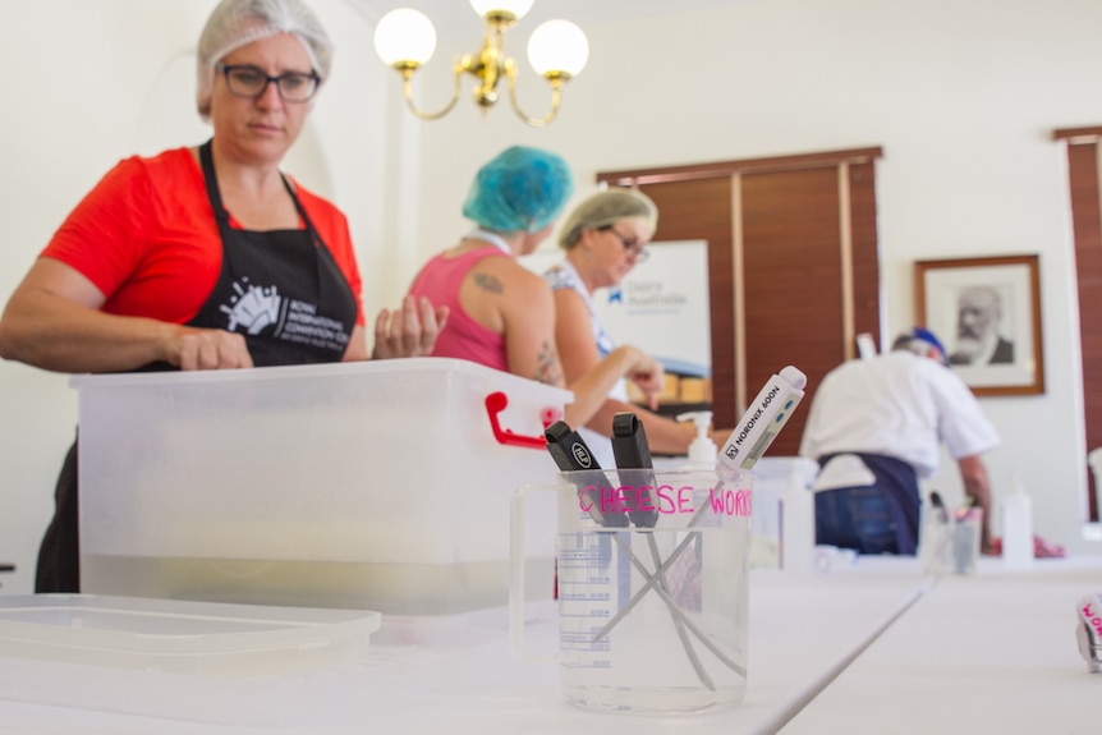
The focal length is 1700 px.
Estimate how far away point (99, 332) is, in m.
2.302
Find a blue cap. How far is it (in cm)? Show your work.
Location: (519, 191)
Edges: (463, 212), (569, 171)
Apparent span = √((569 - 463)² + (212 - 171)²) = 114 px
Real span ≈ 23.2 cm
Distance = focal length × real span / apparent span = 1700 × 23.2 / 114 = 346.0 cm
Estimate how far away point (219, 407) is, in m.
2.060
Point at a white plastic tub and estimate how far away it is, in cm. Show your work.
Location: (310, 485)
Edges: (83, 488), (555, 473)
Apparent span = √((555 - 83)² + (488 - 473)²) = 472 px
Real span ≈ 55.7 cm
Distance = focal length × real span / apparent span = 1700 × 55.7 / 472 = 200.6 cm
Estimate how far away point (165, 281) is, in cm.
249.5
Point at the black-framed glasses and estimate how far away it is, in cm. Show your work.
Location: (261, 81)
Edges: (225, 77), (317, 87)
Apparent span = √((317 - 225)² + (87 - 77)²) = 93 px
Real span ≈ 14.4 cm
Distance = focal length × real span / apparent span = 1700 × 14.4 / 93 = 263.2 cm
